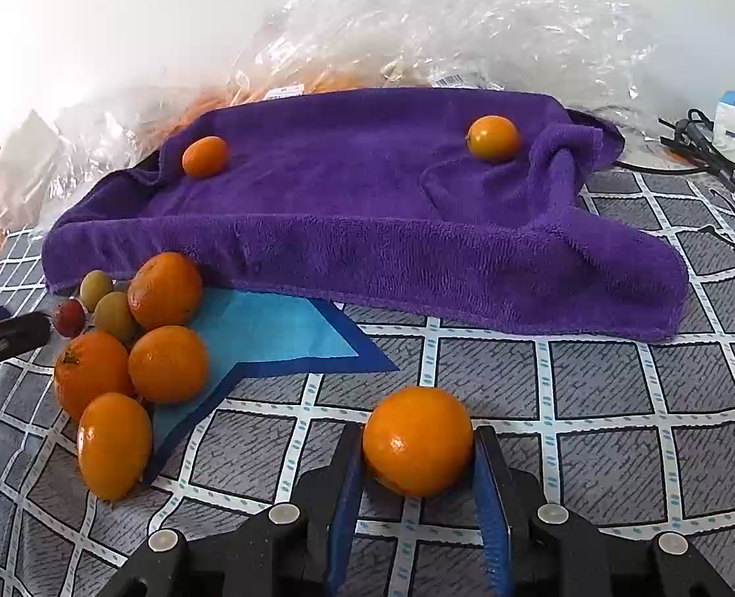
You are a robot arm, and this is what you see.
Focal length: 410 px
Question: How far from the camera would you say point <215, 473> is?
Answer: 0.127m.

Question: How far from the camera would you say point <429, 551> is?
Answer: 0.096m.

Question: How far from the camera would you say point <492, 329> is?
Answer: 0.152m.

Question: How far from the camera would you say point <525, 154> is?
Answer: 0.242m.

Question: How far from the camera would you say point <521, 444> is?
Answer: 0.115m.

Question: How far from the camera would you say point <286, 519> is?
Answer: 0.072m.

